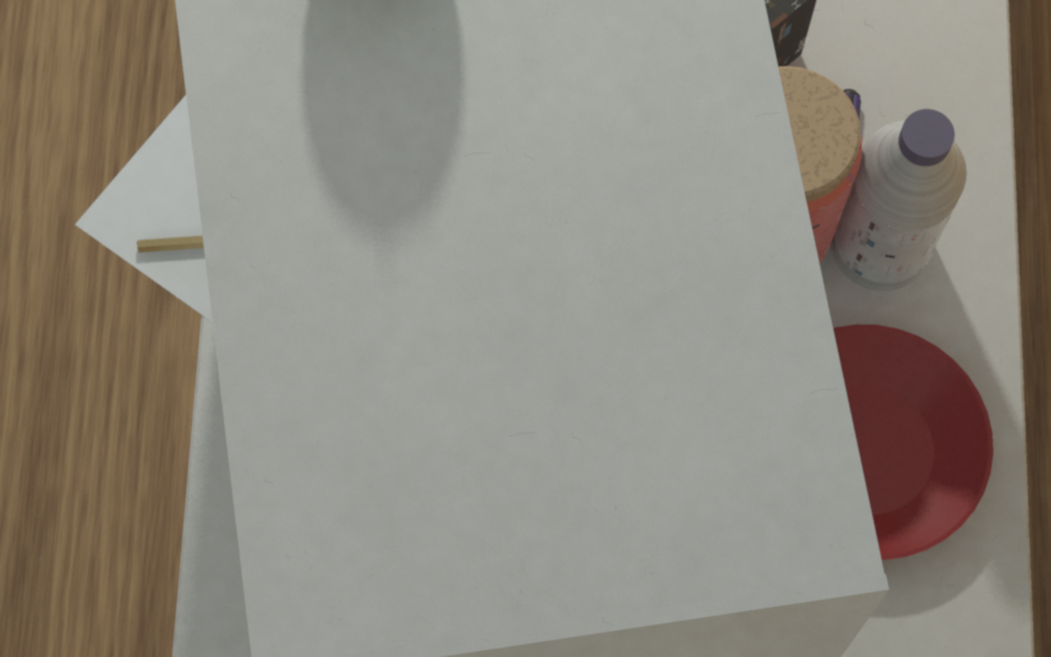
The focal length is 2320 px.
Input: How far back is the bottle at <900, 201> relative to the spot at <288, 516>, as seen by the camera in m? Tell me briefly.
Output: Just about 0.37 m.
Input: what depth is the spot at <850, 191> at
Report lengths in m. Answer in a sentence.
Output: I'd say 1.39 m.
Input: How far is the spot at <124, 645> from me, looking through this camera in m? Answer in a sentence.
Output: It's about 2.01 m away.
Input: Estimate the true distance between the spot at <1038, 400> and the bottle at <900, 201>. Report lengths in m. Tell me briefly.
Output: Somewhere around 0.80 m.
